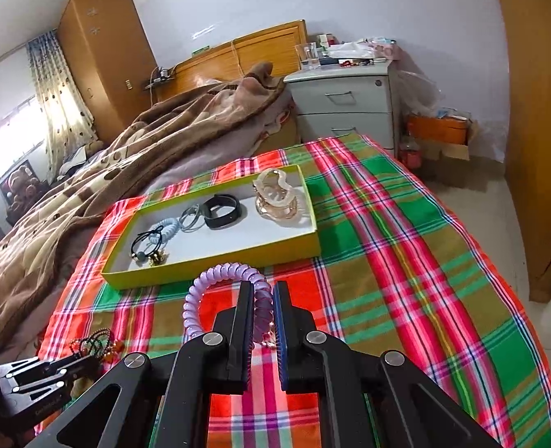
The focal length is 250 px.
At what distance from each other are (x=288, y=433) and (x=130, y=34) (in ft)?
8.40

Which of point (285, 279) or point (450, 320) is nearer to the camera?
point (450, 320)

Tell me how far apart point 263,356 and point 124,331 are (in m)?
0.17

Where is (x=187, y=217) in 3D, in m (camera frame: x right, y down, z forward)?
(-0.137, -0.011, 0.379)

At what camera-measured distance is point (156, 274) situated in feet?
0.86

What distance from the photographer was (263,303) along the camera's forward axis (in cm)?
11.8

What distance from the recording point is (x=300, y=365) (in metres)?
0.07

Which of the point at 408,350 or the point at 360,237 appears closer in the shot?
the point at 408,350

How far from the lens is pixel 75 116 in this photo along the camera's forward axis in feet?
5.89

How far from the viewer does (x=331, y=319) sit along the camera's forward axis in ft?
0.66

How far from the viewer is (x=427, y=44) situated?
80.6 cm

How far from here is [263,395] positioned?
16.0cm

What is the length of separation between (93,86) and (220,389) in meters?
2.50

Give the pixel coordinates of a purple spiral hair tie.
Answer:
(201, 299)

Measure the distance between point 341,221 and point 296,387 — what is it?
0.24 meters

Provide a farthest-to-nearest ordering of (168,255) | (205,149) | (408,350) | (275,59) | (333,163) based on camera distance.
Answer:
(275,59), (205,149), (333,163), (168,255), (408,350)

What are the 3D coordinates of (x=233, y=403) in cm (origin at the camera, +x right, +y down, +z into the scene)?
(-3.0, 13.8, 15.6)

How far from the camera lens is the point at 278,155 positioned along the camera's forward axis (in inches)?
17.75
